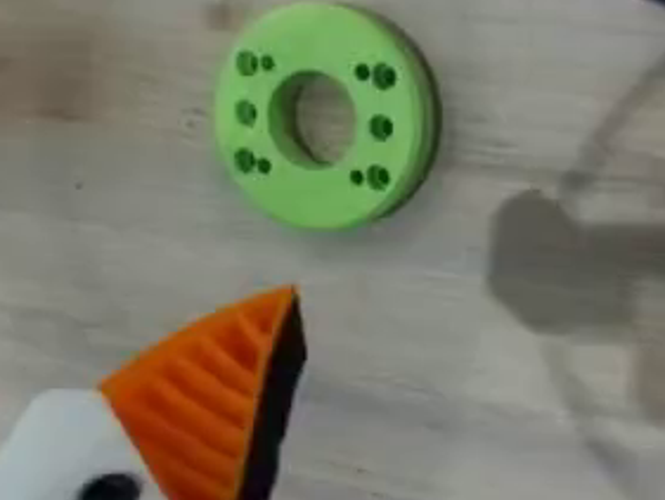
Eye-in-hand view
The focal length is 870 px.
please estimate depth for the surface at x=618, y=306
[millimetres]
326 millimetres

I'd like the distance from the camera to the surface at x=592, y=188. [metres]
0.323 metres

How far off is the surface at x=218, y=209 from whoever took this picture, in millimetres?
398 millimetres

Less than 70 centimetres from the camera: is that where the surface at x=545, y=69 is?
yep

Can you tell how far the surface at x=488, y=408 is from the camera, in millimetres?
358 millimetres

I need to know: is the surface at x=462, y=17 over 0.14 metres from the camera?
yep

